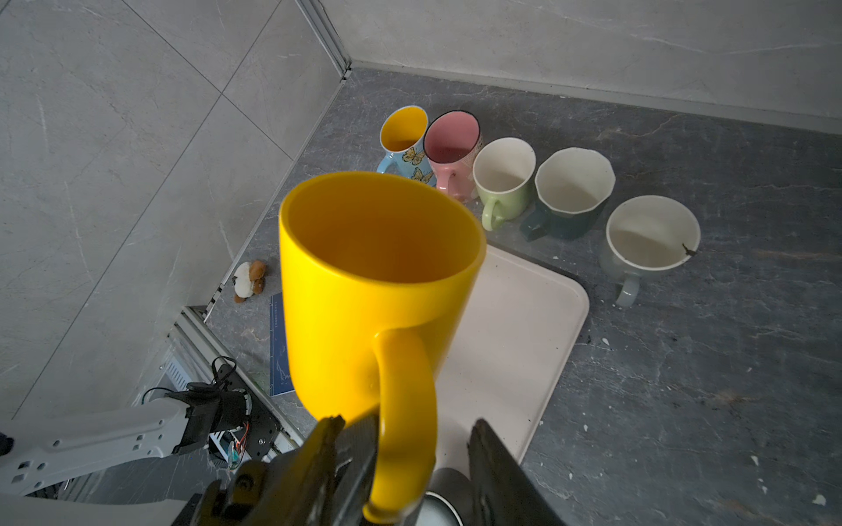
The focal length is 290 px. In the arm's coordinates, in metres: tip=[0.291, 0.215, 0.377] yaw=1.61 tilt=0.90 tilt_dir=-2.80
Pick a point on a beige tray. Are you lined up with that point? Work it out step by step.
Beige tray: pixel (523, 327)
Where the gripper would land if lowered vertically: (407, 431)
Offset right in the picture ≈ 0.047 m
Offset up in the picture ≈ 0.093 m
Picture right, in the arm's axes = (cos(yaw), sin(yaw)) = (cos(1.61), sin(1.61)) = (-0.039, 0.999)
Picture up, in the arm's axes = (-sin(yaw), cos(yaw)) = (-0.999, -0.039)
Move = offset right × picture right + offset up × picture up = 0.047 × (-0.039, 0.999) + 0.093 × (-0.999, -0.039) = (-0.095, 0.043) m
Target = tip + move = (0.291, 0.215) + (-0.095, 0.043) = (0.196, 0.258) m
Length of the move = √((-0.095)² + 0.043²) = 0.104 m
Lined up (within 0.02 m)? 0.104 ≥ 0.02, so no
